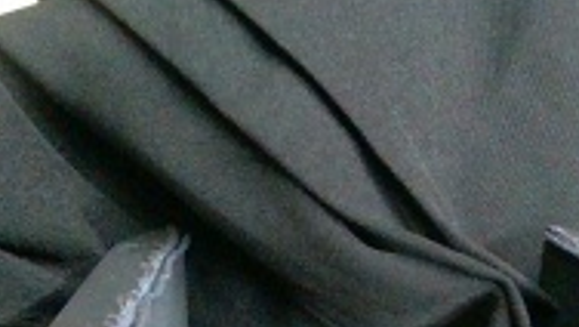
<question>Need depth of the spot at (408, 251) from the camera. [cm]</question>
<answer>9.1</answer>
<question>Say the depth of the spot at (100, 202). [cm]</question>
<answer>9.5</answer>
<question>Can you measure the spot at (254, 192) to the spot at (303, 205) in cm?</question>
<answer>0.7</answer>
<question>At what distance from the camera does the spot at (368, 128) appear in cm?</question>
<answer>9.5</answer>
<question>I'd like to know how much farther the spot at (457, 32) is than the spot at (303, 205) from where the camera is. [cm]</question>
<answer>2.4</answer>
<question>Tell me the distance from the viewpoint to the spot at (254, 192). [cm]</question>
<answer>9.1</answer>
<question>Please report the distance between the lens and the spot at (106, 285). [cm]</question>
<answer>7.8</answer>
<question>Could you work out the distance between the spot at (368, 128) and the spot at (100, 202) in cm?</question>
<answer>3.9</answer>
